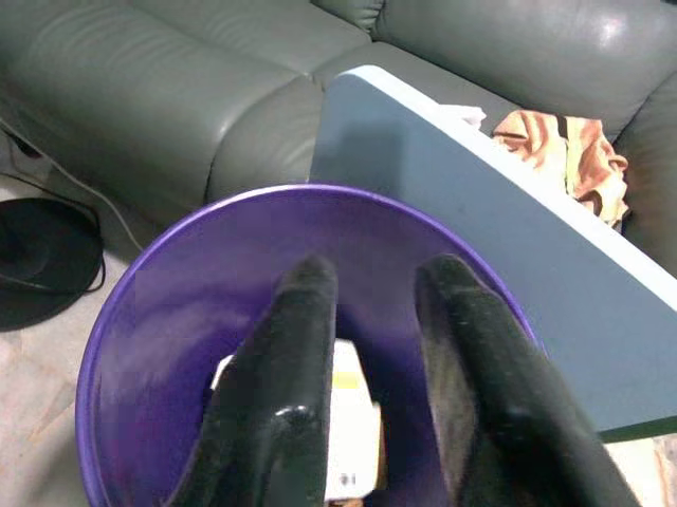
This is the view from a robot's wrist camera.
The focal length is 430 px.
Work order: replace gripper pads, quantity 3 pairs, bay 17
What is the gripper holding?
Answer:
It doesn't appear to be holding anything.
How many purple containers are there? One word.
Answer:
One
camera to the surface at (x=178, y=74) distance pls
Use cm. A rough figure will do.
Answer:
around 61 cm
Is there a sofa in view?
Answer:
Yes, there is.
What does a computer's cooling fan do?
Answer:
It moves air to carry heat away from the components.
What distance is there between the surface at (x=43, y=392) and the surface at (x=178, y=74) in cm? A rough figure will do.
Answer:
around 57 cm
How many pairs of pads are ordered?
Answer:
3 pairs
